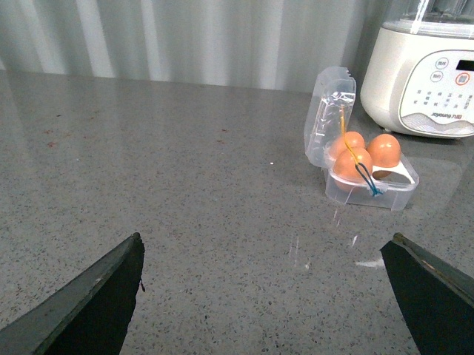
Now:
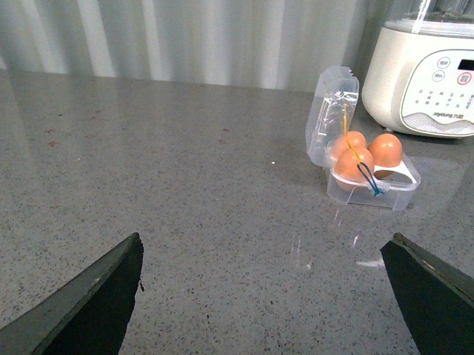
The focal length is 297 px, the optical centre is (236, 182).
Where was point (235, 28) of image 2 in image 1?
[234, 28]
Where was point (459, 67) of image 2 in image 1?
[457, 68]
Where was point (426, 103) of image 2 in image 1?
[425, 103]
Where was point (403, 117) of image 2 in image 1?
[401, 117]
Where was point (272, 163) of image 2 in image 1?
[271, 163]
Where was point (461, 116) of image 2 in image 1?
[460, 116]
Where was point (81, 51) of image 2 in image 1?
[80, 51]
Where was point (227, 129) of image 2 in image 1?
[226, 129]
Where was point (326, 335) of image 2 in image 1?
[324, 335]
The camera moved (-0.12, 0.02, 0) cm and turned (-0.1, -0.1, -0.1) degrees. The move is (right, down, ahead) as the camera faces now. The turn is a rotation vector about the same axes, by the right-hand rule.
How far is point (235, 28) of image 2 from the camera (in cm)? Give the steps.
Same point in image 1: (234, 28)
Lens distortion: small
With the camera's turn undone = (234, 28) rotated by (0.1, 0.1, 0.1) degrees = (235, 27)
Shift in y = 27 - 28 = -1 px, too small to triangulate
Depth by eye: about 68.5 cm
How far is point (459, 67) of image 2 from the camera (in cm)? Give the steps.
Same point in image 1: (457, 68)
Lens distortion: small
With the camera's turn undone = (457, 68) rotated by (0.1, 0.1, 0.1) degrees = (458, 68)
Shift in x = 458 - 459 = -1 px, too small to triangulate
Depth by eye: about 43.1 cm
